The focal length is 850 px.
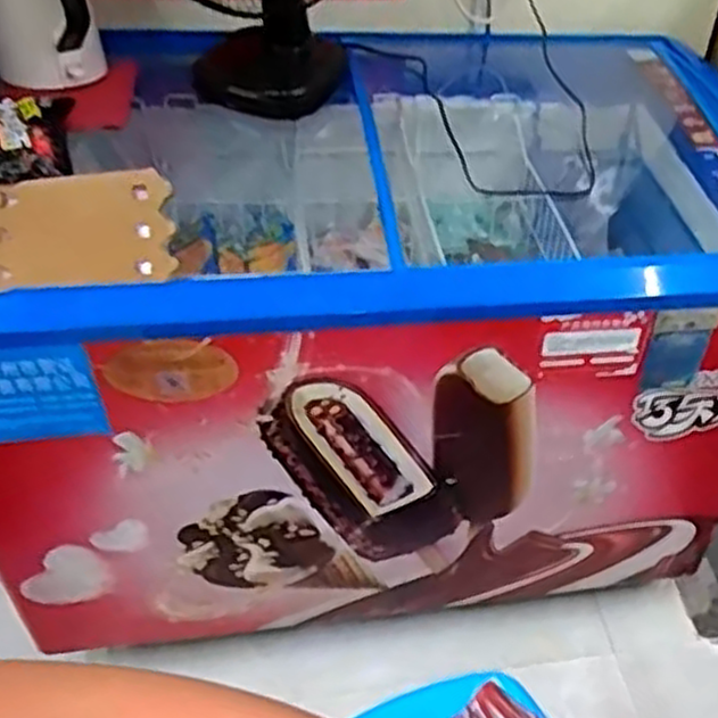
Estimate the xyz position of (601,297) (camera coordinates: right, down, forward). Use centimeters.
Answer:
(33.2, -8.0, 114.6)

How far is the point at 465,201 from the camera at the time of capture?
1625 mm

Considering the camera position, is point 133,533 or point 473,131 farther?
point 473,131

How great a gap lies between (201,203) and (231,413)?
57.9 cm

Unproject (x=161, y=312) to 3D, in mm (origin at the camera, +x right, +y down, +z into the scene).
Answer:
(-231, -48, 1081)

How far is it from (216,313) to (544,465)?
57.3cm

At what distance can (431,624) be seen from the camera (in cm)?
160.5

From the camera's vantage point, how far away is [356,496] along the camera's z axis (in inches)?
51.92

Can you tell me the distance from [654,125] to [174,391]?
1.083 metres

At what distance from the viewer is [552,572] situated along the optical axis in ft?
5.051

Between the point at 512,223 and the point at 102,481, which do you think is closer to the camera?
the point at 102,481

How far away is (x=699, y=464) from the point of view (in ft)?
4.549

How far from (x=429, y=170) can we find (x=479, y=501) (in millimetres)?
679

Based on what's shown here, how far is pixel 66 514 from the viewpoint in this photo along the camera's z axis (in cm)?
127.3

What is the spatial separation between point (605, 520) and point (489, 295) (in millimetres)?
570

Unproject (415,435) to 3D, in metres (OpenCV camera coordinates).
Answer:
(0.089, 0.118, 1.264)

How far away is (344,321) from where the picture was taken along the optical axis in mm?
1101

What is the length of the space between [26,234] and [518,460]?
0.747 m

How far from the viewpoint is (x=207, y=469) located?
4.117 ft

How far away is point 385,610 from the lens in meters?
1.568
